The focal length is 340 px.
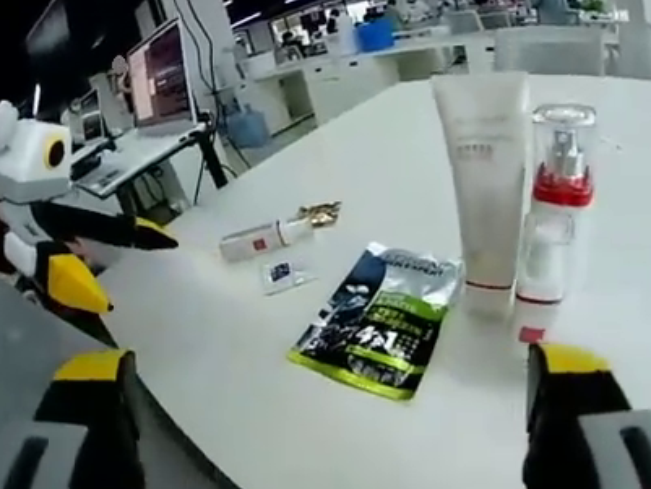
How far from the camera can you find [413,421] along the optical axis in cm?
20.5

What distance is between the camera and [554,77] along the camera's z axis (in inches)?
30.08

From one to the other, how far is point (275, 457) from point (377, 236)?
0.268 meters

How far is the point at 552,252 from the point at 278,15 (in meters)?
6.202

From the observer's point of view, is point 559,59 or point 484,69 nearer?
point 559,59

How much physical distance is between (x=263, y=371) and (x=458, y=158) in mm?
227

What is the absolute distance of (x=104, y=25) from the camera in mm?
527

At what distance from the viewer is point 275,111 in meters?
3.688

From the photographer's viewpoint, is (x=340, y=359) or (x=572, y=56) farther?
(x=572, y=56)

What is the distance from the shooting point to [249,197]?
1.990ft

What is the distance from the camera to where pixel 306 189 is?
56.7cm

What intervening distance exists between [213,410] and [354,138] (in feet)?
2.019

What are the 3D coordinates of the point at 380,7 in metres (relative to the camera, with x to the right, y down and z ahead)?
(0.921, -3.916, 4.635)

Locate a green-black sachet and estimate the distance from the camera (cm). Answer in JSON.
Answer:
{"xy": [379, 320], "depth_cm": 28.5}

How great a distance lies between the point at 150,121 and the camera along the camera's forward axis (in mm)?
748

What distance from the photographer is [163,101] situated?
0.670 meters

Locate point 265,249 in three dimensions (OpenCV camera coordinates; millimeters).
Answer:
(-77, 7, 433)

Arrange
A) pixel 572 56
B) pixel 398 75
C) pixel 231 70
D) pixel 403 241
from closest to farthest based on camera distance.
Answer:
pixel 403 241, pixel 572 56, pixel 398 75, pixel 231 70
